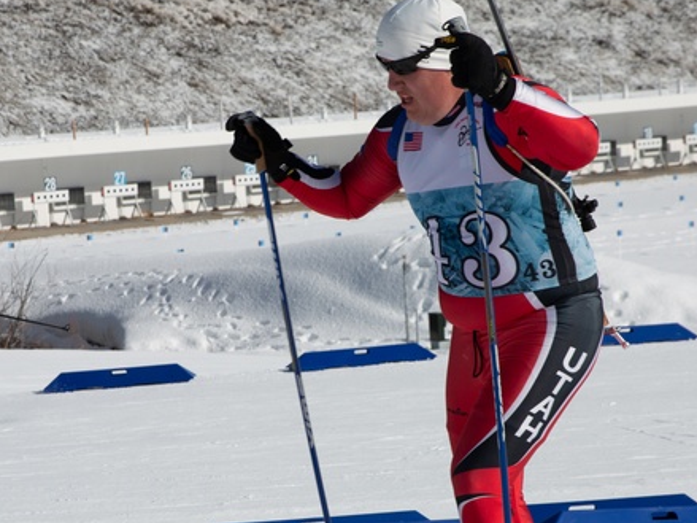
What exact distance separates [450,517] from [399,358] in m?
14.3

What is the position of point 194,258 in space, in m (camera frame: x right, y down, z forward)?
(-2.39, -0.05, 48.10)

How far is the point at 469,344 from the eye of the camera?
25.3 ft

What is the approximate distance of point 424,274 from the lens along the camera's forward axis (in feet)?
139

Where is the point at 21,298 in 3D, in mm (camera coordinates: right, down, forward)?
(-5035, 561, 47644)

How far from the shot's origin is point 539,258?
24.5ft

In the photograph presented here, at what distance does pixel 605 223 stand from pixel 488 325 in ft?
174

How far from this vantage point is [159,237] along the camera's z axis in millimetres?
62211

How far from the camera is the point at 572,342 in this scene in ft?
24.7

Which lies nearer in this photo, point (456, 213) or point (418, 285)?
point (456, 213)

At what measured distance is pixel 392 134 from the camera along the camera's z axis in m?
7.91

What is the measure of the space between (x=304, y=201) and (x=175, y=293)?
121ft

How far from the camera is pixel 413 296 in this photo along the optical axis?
42.0m

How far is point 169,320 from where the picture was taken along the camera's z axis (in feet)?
143

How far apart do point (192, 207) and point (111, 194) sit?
2201 mm

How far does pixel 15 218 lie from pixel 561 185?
2484 inches

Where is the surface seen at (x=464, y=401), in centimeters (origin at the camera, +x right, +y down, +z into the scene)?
(29, 35, 772)

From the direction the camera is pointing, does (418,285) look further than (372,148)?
Yes

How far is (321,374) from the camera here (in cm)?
2667

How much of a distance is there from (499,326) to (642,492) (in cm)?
725
